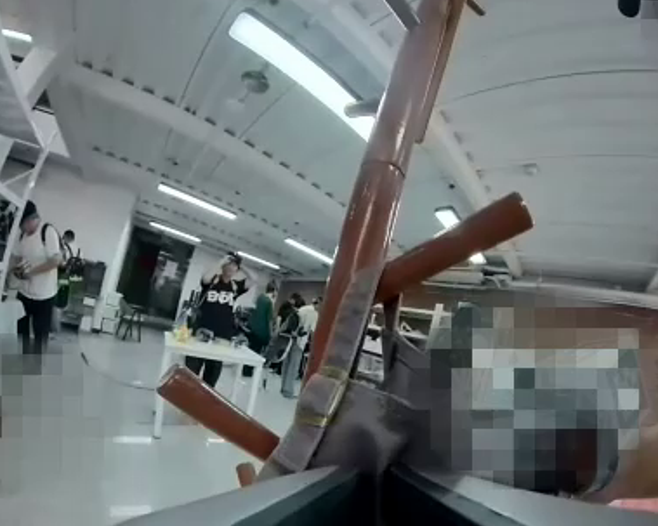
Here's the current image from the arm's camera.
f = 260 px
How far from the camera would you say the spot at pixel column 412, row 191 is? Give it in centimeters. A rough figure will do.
304 cm
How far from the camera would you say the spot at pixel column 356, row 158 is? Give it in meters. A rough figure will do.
2.81 m
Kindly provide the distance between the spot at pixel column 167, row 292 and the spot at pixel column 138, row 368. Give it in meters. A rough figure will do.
2.40 m
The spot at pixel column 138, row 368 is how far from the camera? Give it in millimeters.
3046 mm
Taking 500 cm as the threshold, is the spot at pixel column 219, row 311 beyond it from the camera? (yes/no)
No
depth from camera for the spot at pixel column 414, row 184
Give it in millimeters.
2898 mm
